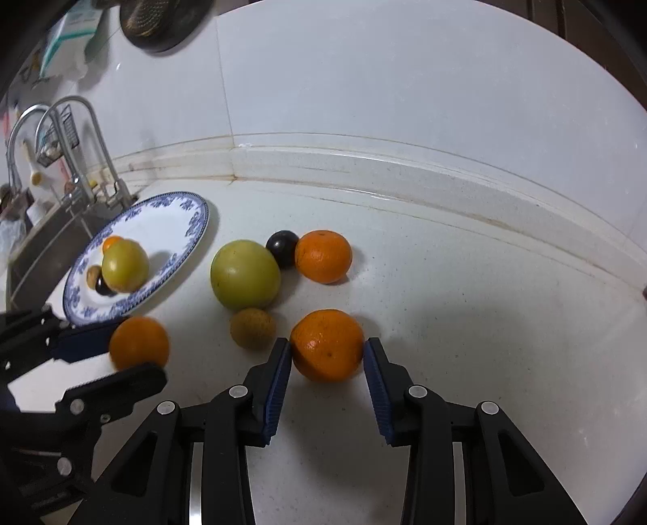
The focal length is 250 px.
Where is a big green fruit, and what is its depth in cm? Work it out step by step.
Position in the image: (246, 274)
Opposite edges: (242, 240), (248, 307)
Apparent size = sqrt((248 - 242)^2 + (307 - 240)^2) = 67 px
True size ≈ 4.3 cm
Depth = focal length * true size / apparent size = 250 * 4.3 / 67 = 16.0 cm
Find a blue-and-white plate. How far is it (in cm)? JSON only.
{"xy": [167, 223], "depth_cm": 25.1}
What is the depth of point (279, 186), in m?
0.295
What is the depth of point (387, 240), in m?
0.219
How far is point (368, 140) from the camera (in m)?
0.240
